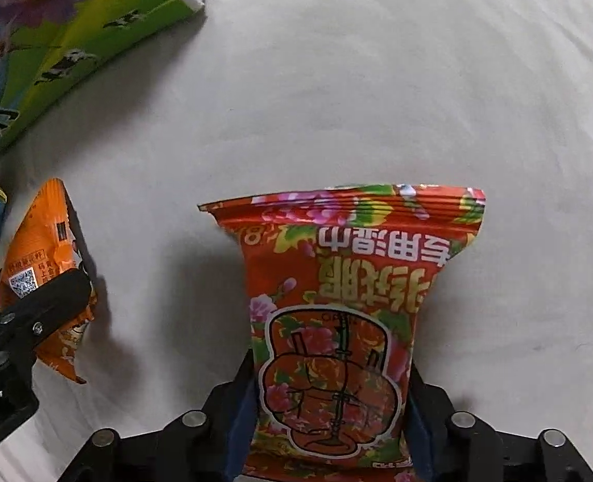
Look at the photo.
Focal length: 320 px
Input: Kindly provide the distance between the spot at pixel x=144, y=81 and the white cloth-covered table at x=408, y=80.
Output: 9.8 cm
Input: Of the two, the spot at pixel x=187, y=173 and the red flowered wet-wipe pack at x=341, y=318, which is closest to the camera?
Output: The red flowered wet-wipe pack at x=341, y=318, by the look of it.
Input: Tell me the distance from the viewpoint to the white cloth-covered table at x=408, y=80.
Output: I'd estimate 9.0 cm.
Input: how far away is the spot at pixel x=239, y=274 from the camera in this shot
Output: Its depth is about 10.7 cm.
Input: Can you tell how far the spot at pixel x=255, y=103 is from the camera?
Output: Maybe 10.0 cm.
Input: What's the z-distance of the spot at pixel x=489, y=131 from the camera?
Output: Roughly 8.7 cm from the viewpoint.
